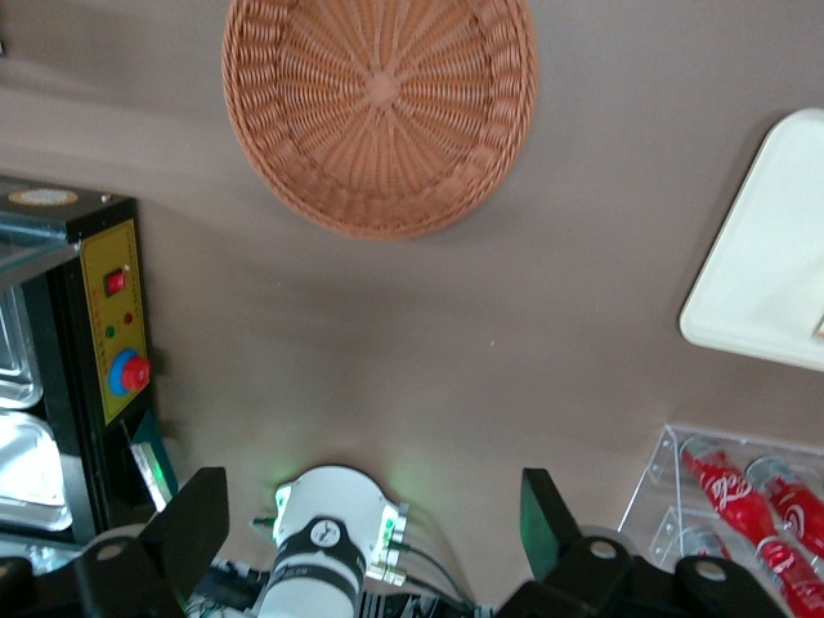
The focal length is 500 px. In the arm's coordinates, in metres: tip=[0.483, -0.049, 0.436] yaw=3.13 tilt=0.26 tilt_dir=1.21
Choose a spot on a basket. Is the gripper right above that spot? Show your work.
Basket: pixel (380, 108)
Spot straight below the gripper: (434, 217)
Gap right in the picture ≈ -0.058 m
Gap up in the picture ≈ 0.103 m
Picture right, in the arm's axes = (cos(yaw), sin(yaw)) = (cos(3.13), sin(3.13)) = (-1.000, 0.012)
Picture up, in the arm's axes = (-sin(yaw), cos(yaw)) = (-0.012, -1.000)
Move = gap right × picture right + gap up × picture up = -0.058 × (-1.000, 0.012) + 0.103 × (-0.012, -1.000) = (0.057, -0.104) m
Target = tip + move = (0.483, -0.049) + (0.057, -0.104) = (0.540, -0.153) m
Length of the move = √(0.057² + (-0.104)²) = 0.119 m
Lined up (within 0.02 m)? 0.119 ≥ 0.02, so no
